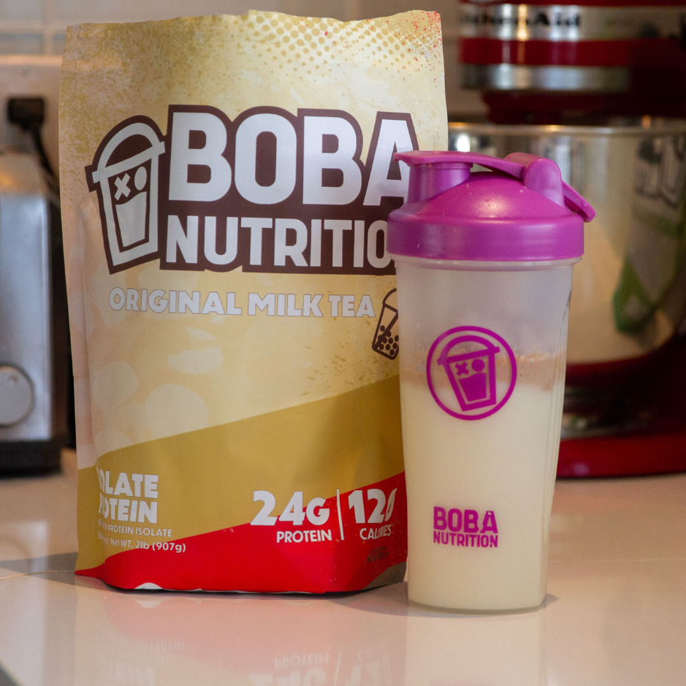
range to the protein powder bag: 800 mm
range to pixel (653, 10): 1080 mm
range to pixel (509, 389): 762 mm
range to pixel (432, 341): 770 mm
